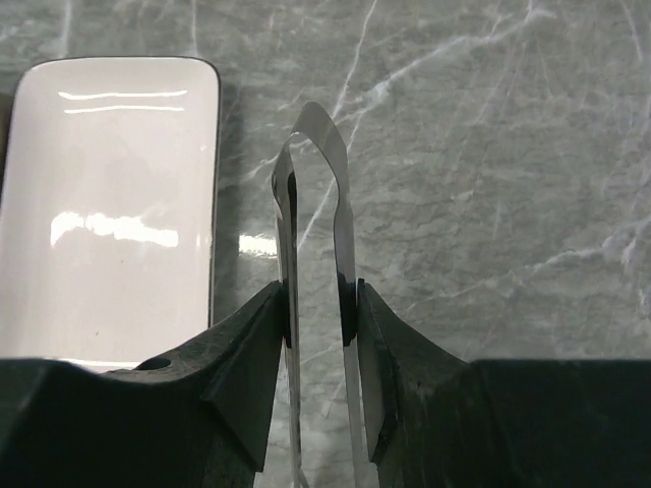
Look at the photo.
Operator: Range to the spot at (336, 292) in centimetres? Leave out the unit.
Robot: 29.1
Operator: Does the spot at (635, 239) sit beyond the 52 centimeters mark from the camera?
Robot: nope
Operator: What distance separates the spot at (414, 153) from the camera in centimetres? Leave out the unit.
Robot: 30.2
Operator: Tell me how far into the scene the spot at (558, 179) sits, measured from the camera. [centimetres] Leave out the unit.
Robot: 29.4
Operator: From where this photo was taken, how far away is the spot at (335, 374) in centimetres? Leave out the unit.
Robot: 28.4
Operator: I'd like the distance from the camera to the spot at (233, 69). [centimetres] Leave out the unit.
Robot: 31.8
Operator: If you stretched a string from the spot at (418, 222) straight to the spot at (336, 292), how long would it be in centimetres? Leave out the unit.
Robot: 7.9
